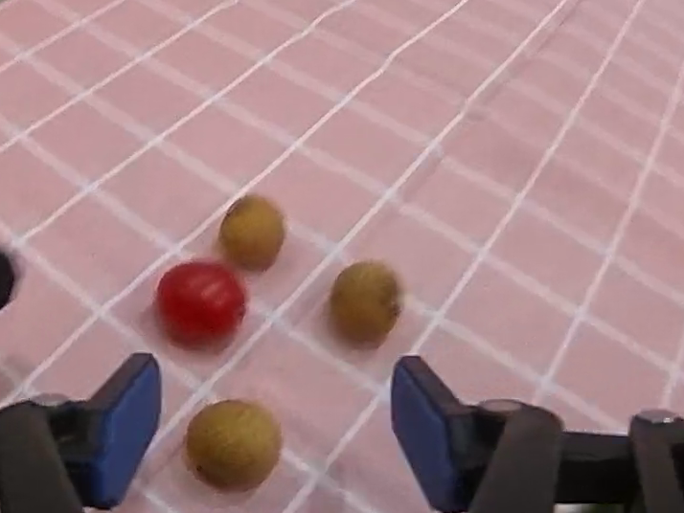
<question>If the photo were flipped vertically, which side would the small round brown longan at pixel (234, 439) be on, left or right?</question>
<answer>left</answer>
<question>Would cropping away the left half of this picture keep the small round brown longan at pixel (234, 439) in view?</question>
<answer>no</answer>
